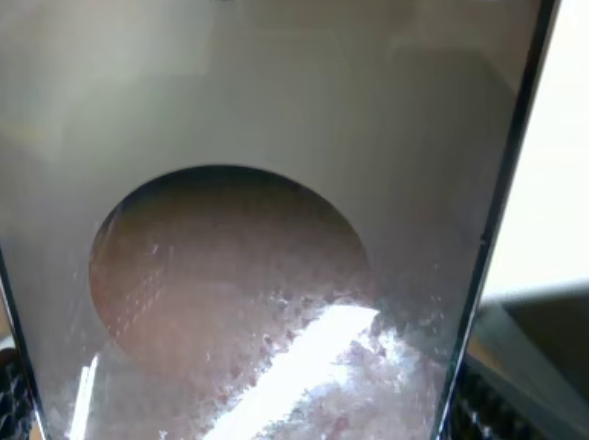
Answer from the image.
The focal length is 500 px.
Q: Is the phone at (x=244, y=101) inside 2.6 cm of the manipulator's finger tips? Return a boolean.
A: False
